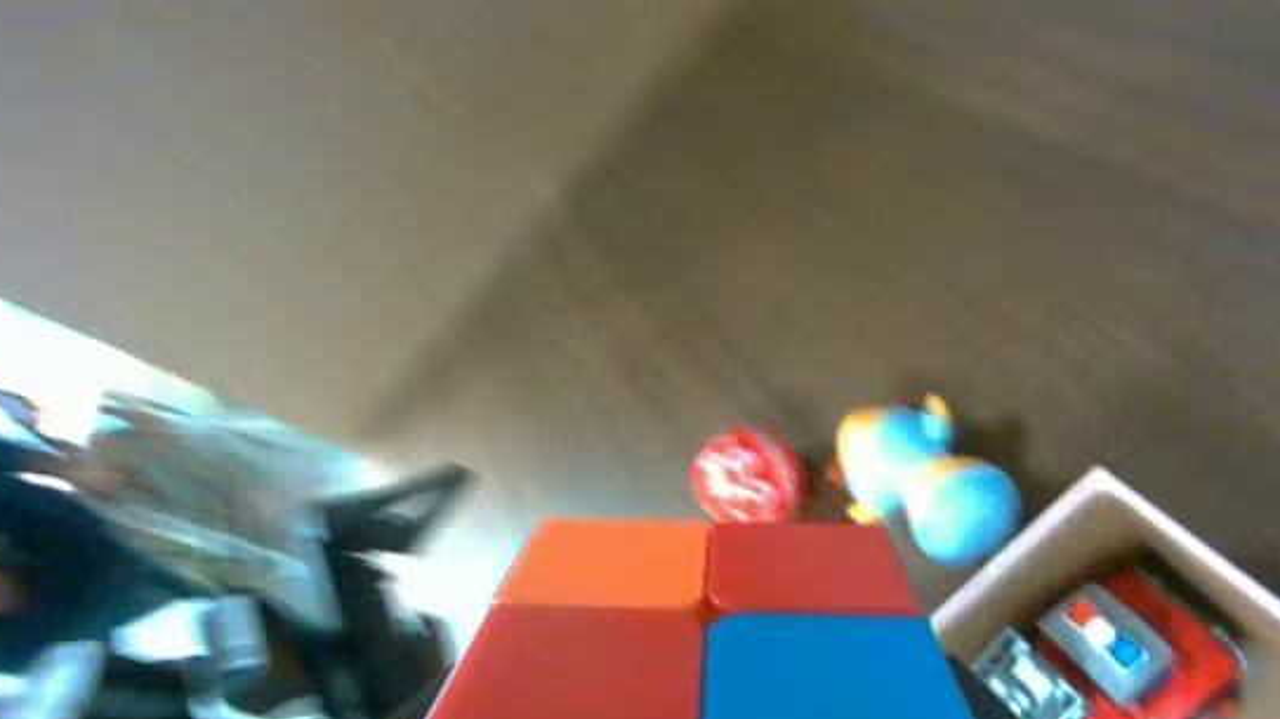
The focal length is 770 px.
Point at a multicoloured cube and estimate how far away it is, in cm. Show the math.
Location: (698, 698)
Edge pixels: (449, 684), (955, 684)
Apparent size = 955 - 449 = 506 px
Real size ≈ 5.0 cm
Distance from the camera = focal length · real size / apparent size = 770 · 5.0 / 506 = 7.6 cm
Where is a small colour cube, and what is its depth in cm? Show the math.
Location: (783, 566)
Edge pixels: (710, 567), (904, 570)
Apparent size = √((904 - 710)² + (570 - 567)²) = 194 px
Real size ≈ 2.4 cm
Distance from the camera = focal length · real size / apparent size = 770 · 2.4 / 194 = 9.5 cm
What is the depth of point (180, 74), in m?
0.689
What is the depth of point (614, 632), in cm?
8.1
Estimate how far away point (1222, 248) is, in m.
0.383
